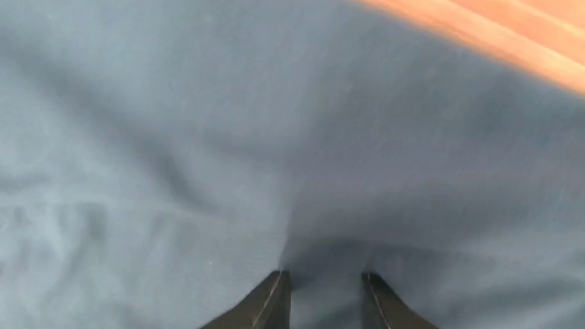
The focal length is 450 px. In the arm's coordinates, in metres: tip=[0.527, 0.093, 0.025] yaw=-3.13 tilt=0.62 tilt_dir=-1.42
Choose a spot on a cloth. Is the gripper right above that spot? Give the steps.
Cloth: pixel (188, 124)
Where the gripper would land: (324, 275)
Offset right in the picture ≈ -0.043 m
Offset up in the picture ≈ 0.050 m
Picture right, in the arm's axes = (cos(yaw), sin(yaw)) = (cos(-3.13), sin(-3.13)) = (-1.000, -0.012)
Picture up, in the arm's axes = (-sin(yaw), cos(yaw)) = (0.012, -1.000)
Move = offset right × picture right + offset up × picture up = -0.043 × (-1.000, -0.012) + 0.050 × (0.012, -1.000) = (0.044, -0.049) m
Target = tip + move = (0.527, 0.093) + (0.044, -0.049) = (0.571, 0.044) m
Distance to move = √(0.044² + (-0.049)²) = 0.066 m
Lined up (within 0.02 m)? 0.066 ≥ 0.02, so no
